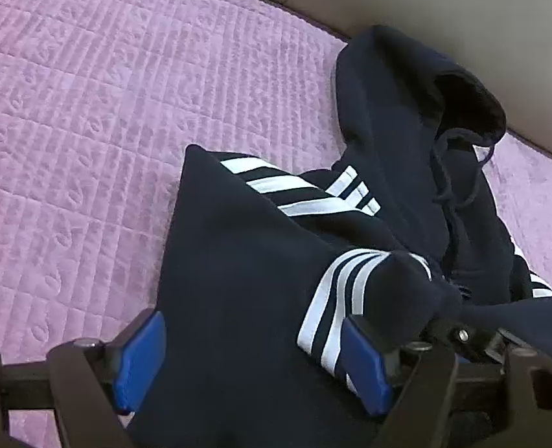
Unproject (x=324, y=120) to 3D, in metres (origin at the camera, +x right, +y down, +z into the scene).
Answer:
(0.052, -0.111, 0.507)

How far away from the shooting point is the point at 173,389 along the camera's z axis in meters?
0.255

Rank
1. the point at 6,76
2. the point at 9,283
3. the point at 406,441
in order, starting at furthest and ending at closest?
the point at 6,76, the point at 9,283, the point at 406,441

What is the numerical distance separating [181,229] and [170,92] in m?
0.179

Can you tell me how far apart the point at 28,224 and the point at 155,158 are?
12.0cm

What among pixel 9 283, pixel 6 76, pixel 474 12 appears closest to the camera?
pixel 9 283

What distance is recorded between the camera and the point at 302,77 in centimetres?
53.6

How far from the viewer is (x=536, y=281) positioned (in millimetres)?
465

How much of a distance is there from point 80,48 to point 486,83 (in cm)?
56.5

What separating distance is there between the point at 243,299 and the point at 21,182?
0.590 ft

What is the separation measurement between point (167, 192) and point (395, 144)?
25.7cm

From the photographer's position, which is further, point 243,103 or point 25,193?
point 243,103

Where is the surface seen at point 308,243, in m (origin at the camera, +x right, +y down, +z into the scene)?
(0.023, 0.014, 0.336)

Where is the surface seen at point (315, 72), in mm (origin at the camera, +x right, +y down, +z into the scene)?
(48, -179, 553)

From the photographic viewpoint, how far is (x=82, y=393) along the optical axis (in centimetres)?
7.9

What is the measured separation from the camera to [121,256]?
1.045ft

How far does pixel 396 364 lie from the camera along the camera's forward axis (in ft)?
0.338

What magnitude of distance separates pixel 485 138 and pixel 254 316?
422 mm

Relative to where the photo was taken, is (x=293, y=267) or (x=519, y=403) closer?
(x=519, y=403)

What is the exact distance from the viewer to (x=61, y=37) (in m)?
0.402

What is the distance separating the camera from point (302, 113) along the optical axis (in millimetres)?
498

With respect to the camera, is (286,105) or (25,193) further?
(286,105)

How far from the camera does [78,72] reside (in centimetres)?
39.0
